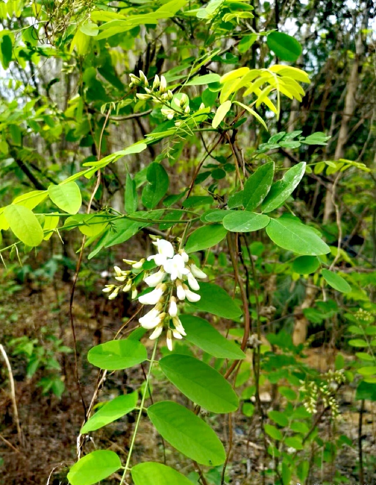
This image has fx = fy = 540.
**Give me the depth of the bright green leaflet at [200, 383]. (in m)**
About 0.312 m from the camera.

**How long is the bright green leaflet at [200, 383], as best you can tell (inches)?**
I'd put the bright green leaflet at [200, 383] at 2.0 in.

